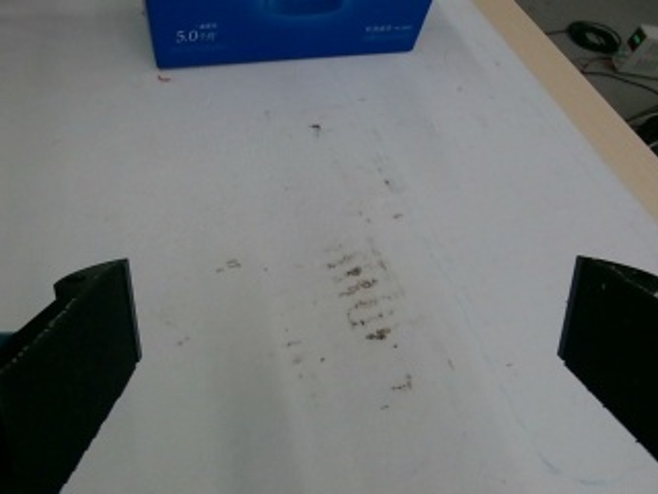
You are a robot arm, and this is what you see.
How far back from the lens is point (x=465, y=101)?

About 420 millimetres

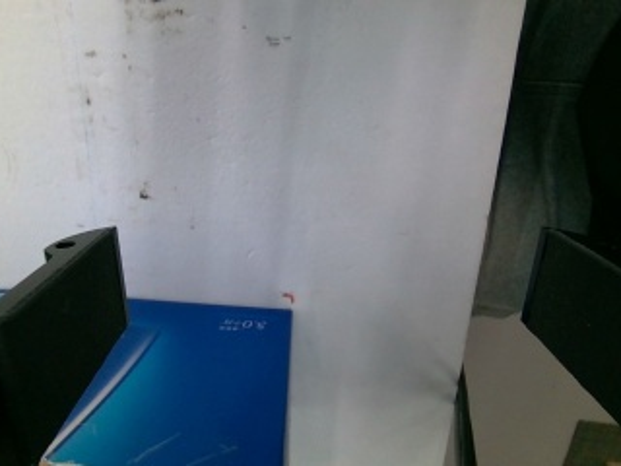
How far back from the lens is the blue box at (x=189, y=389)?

About 238 millimetres

